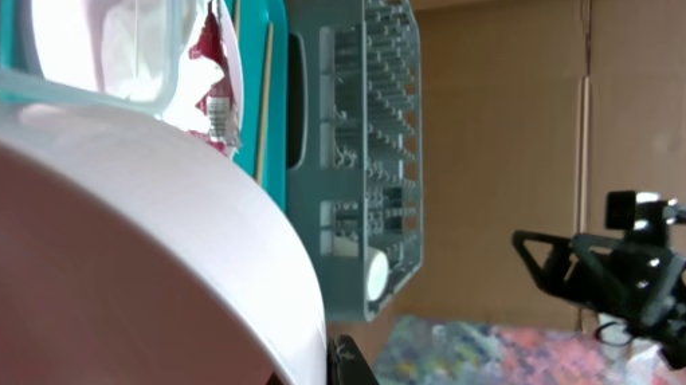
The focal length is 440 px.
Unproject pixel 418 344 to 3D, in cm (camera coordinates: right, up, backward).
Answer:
(19.5, -39.6, -113.9)

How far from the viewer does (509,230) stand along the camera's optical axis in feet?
3.499

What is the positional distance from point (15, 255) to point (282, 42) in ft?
1.344

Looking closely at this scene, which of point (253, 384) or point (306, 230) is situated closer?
point (253, 384)

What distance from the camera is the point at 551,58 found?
1041 millimetres

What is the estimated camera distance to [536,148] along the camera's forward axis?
1.051 meters

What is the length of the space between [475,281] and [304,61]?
0.798 m

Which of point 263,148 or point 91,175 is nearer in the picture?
point 91,175

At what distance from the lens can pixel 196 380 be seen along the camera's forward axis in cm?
11.1

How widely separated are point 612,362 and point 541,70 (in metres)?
0.706

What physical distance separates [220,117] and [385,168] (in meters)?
0.647

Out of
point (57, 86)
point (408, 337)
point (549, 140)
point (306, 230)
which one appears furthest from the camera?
point (408, 337)

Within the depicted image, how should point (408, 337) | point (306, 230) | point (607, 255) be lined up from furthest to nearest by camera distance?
point (408, 337) > point (306, 230) > point (607, 255)

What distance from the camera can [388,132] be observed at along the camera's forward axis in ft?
2.567

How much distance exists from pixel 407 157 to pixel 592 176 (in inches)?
17.64

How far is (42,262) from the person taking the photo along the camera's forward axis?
3.95 inches

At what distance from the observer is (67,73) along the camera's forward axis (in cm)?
22.3

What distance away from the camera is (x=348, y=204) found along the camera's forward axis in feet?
1.548

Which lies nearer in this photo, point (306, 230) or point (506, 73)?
point (306, 230)

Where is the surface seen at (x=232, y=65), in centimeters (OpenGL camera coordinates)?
(-9.0, 10.4, -35.5)

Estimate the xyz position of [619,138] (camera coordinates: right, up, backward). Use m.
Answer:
(0.623, 0.121, -1.004)

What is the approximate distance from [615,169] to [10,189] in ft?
3.761

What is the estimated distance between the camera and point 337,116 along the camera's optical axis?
1.564 feet
